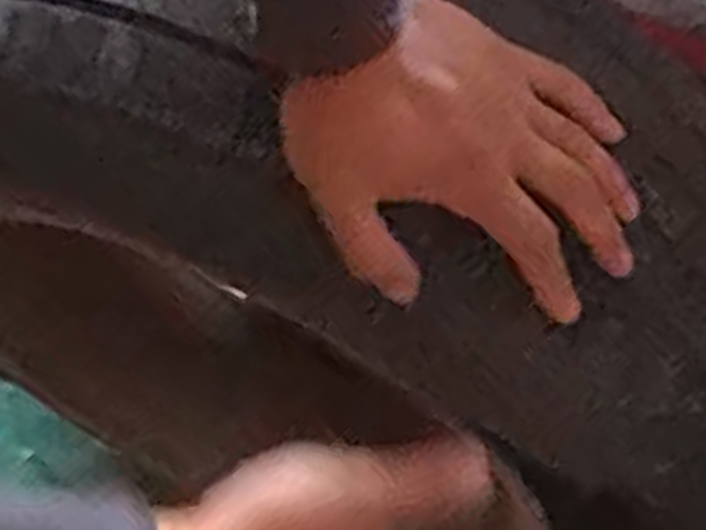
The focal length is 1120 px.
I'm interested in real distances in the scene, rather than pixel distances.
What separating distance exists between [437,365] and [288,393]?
382 mm

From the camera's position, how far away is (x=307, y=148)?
0.484m

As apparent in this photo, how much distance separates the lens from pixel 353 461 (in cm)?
42.3

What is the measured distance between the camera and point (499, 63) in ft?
1.643

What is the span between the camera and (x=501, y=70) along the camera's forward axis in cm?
49.9

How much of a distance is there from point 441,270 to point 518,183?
0.219 feet

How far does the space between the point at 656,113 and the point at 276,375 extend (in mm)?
465

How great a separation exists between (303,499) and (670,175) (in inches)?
10.42

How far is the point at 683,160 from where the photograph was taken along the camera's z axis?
56.9 centimetres

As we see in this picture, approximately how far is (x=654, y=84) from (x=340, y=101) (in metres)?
0.183

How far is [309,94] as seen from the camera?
18.85 inches

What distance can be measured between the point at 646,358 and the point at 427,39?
18.5cm

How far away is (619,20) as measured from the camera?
1.876 feet

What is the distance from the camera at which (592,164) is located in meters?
0.511

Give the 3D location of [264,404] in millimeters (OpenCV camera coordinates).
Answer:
(-69, 114, 913)

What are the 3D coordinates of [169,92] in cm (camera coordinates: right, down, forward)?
(-7.9, -7.5, 51.3)

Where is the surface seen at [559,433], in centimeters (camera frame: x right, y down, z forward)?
(11.0, 8.9, 58.1)

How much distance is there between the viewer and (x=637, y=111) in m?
0.553
